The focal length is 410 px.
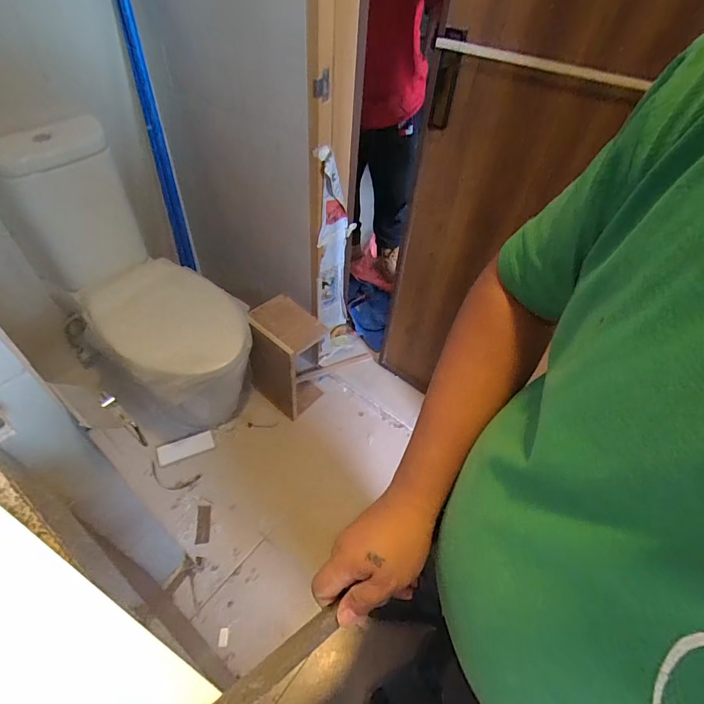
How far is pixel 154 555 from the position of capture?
1151 millimetres

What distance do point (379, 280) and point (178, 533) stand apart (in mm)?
1418

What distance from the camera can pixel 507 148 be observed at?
0.849m

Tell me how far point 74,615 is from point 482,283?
18.23 inches

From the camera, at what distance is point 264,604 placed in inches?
45.79

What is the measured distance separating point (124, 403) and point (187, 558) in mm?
611

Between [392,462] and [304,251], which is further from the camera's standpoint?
[304,251]

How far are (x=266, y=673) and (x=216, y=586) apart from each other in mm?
995

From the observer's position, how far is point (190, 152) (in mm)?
1300

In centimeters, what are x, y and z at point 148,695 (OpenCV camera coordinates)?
(-15.6, 26.3, 31.2)

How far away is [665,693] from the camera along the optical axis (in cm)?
16.1

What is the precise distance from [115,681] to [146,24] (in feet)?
4.290

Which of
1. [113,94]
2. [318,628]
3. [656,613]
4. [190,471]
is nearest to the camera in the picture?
[656,613]

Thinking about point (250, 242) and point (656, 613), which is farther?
point (250, 242)

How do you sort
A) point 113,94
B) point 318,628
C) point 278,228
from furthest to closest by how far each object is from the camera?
point 278,228 → point 113,94 → point 318,628

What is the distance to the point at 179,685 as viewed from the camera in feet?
1.038

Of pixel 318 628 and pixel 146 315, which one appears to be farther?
pixel 146 315

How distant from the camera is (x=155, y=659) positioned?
32.6 cm

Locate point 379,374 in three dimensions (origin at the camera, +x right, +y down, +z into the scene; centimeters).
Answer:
(11.2, 9.1, 168.8)

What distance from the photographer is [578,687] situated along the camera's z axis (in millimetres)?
199

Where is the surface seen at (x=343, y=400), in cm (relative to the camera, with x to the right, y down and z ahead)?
(-3.4, 19.4, 161.9)

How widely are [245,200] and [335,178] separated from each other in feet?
1.475

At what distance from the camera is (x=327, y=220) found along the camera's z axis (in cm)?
124.0
